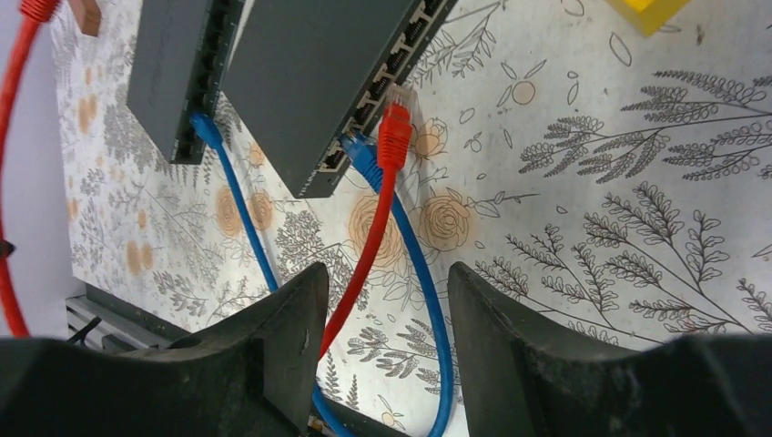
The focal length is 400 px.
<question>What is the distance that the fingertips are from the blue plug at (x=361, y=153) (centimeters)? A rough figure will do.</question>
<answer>7 centimeters</answer>
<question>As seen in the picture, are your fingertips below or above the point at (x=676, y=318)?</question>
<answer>above</answer>
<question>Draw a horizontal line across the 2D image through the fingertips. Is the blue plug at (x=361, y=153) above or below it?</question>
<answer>above</answer>
